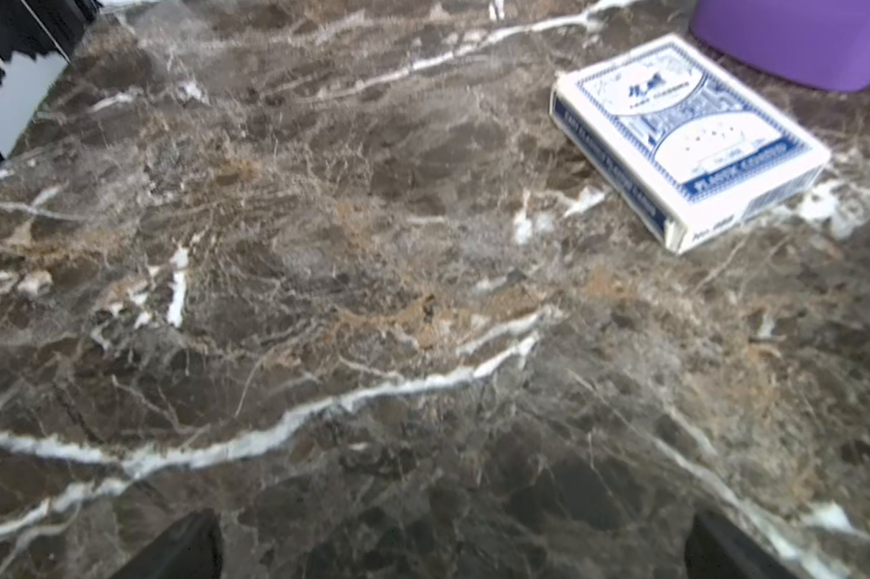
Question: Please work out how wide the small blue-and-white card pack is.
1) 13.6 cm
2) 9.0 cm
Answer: 2) 9.0 cm

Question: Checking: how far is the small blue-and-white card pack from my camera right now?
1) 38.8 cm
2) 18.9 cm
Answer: 2) 18.9 cm

